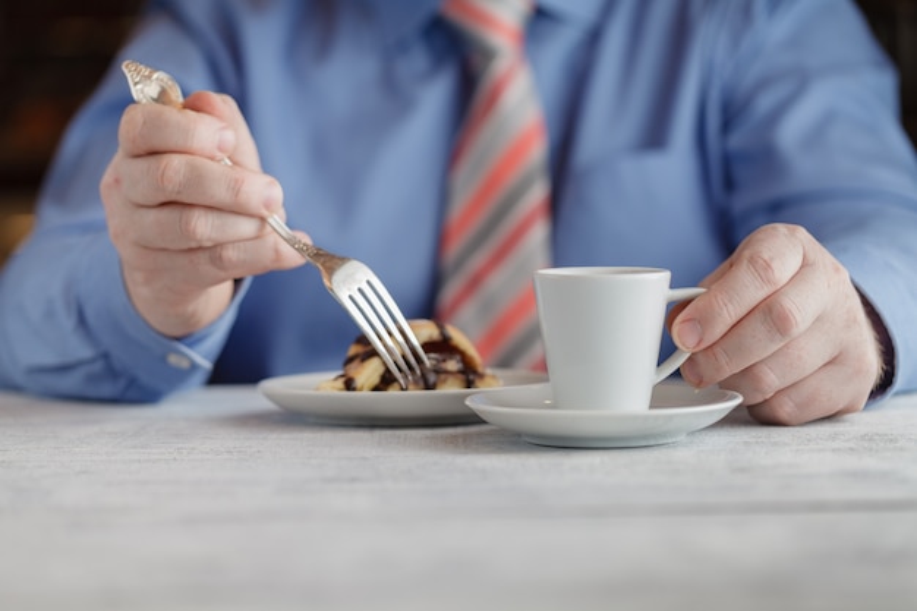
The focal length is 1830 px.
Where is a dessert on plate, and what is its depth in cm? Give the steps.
Pixel: (438, 352)
Endpoints: (320, 383), (479, 358)
Apparent size = sqrt((479 - 320)**2 + (383 - 358)**2) = 161 px
Physical size ~ 7.8 cm
Depth = focal length * physical size / apparent size = 1830 * 7.8 / 161 = 88.7 cm
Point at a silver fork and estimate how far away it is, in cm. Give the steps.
Pixel: (330, 265)
Endpoints: (128, 60), (427, 368)
Apparent size = sqrt((427 - 128)**2 + (368 - 60)**2) = 429 px
Physical size ~ 20.2 cm
Depth = focal length * physical size / apparent size = 1830 * 20.2 / 429 = 86.2 cm
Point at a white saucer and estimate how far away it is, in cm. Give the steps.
Pixel: (381, 402)
Endpoints: (270, 399), (545, 378)
Apparent size = sqrt((545 - 270)**2 + (399 - 378)**2) = 276 px
Physical size ~ 12.7 cm
Depth = focal length * physical size / apparent size = 1830 * 12.7 / 276 = 84.2 cm
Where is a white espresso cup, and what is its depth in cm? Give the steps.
Pixel: (605, 334)
Endpoints: (605, 409), (607, 267)
Apparent size = sqrt((607 - 605)**2 + (409 - 267)**2) = 142 px
Physical size ~ 6.1 cm
Depth = focal length * physical size / apparent size = 1830 * 6.1 / 142 = 78.6 cm
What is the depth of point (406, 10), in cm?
123.7
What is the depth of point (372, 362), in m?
0.875
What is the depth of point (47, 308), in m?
1.063
